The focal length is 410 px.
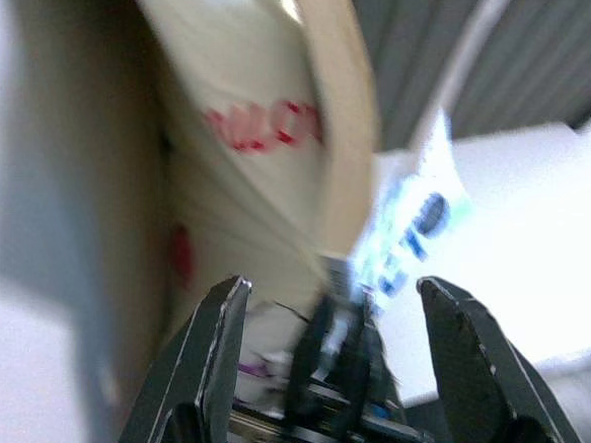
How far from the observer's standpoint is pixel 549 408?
6.7 cm

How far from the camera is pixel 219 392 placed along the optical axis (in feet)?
0.267

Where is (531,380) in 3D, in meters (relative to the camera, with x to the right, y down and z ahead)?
(0.041, 0.028, 0.071)

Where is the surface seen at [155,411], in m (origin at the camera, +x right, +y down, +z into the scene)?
(-0.023, 0.031, 0.067)

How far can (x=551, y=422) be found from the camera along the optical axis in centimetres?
6.4

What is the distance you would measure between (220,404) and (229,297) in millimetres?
23

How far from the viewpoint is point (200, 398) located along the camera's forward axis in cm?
6.9

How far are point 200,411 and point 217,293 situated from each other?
0.104 feet

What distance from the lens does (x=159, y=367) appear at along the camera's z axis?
76mm

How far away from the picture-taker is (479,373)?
0.253ft

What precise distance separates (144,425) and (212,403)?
14 mm

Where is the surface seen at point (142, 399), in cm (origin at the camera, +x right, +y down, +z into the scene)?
(-2.6, 3.0, 7.0)

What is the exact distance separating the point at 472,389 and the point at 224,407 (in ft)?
0.165

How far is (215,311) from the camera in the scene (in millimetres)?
89

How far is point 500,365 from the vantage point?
0.242 ft

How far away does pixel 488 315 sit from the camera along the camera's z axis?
0.281 ft

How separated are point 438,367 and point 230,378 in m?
0.050
